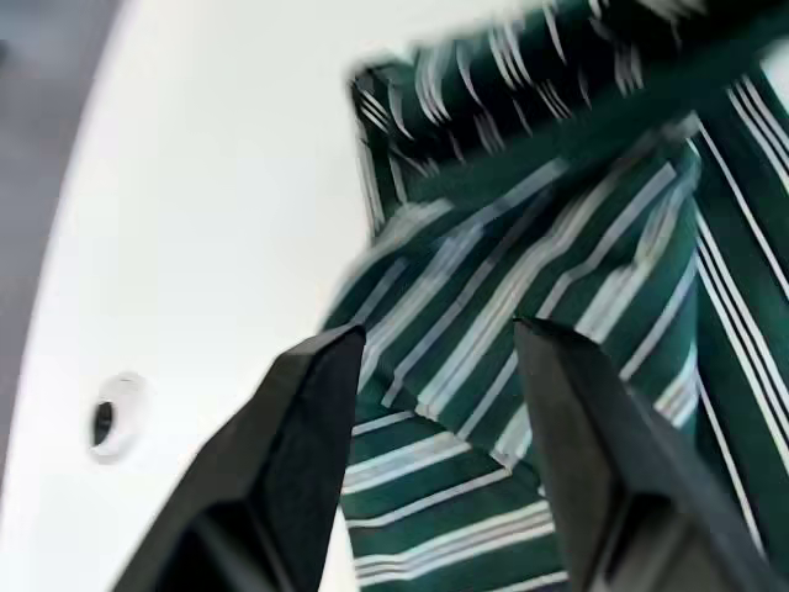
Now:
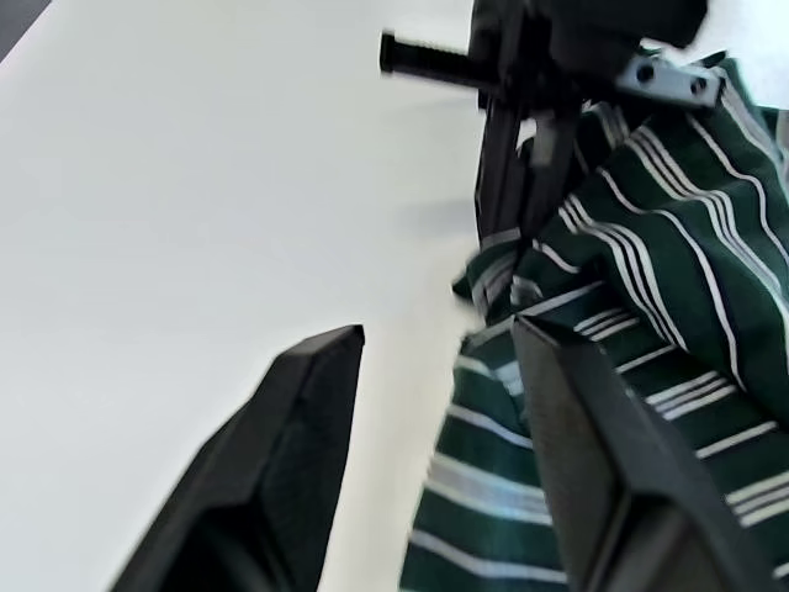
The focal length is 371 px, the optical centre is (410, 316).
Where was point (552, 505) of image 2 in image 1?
on the gripper
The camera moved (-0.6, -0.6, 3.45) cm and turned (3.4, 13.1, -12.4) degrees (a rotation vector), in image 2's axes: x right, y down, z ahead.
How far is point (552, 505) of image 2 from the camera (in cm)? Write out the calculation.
In image 1: it moves with the camera, so can't triangulate
Estimated depth ≈ 7.5 cm
